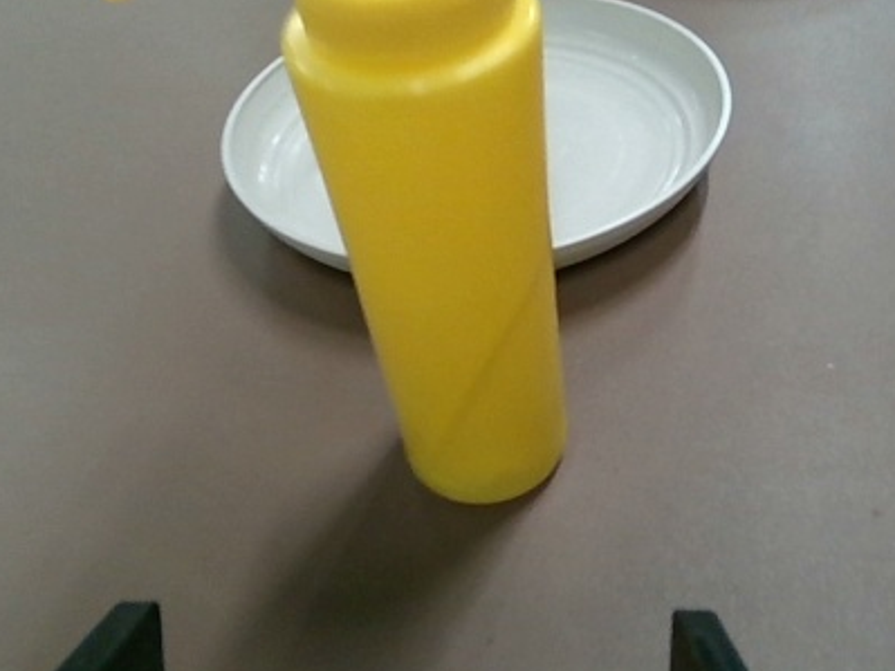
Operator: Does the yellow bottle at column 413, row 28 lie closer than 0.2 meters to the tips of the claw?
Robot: yes
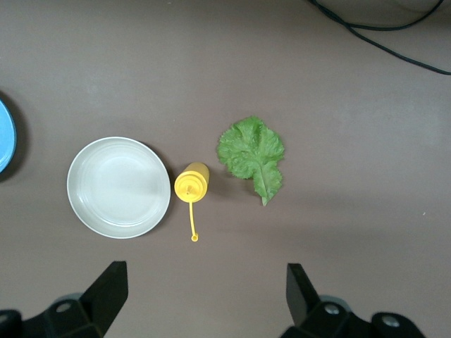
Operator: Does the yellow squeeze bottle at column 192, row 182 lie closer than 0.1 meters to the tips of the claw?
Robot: no
